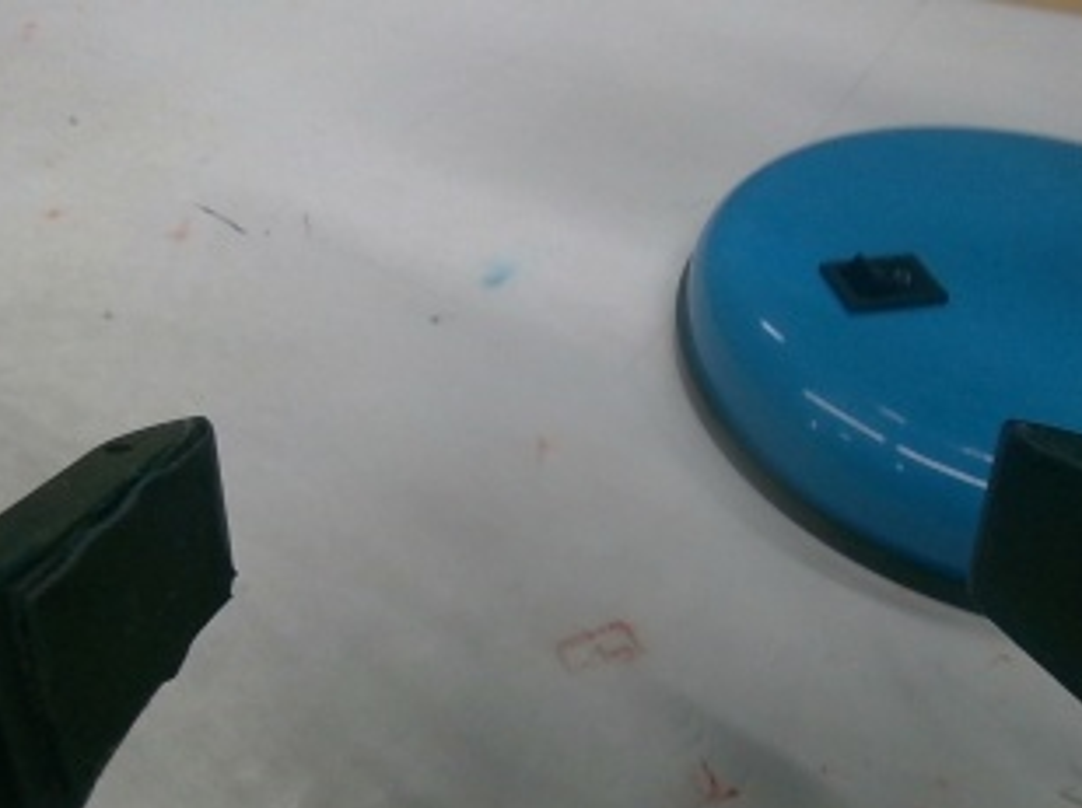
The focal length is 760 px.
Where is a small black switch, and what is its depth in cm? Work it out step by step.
Pixel: (877, 285)
Endpoints: (828, 283), (936, 283)
Apparent size = 936 - 828 = 108 px
Actual size: about 2.1 cm
Depth = focal length * actual size / apparent size = 760 * 2.1 / 108 = 14.8 cm
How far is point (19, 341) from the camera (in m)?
0.189
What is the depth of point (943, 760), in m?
0.116
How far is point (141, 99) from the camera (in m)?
0.280
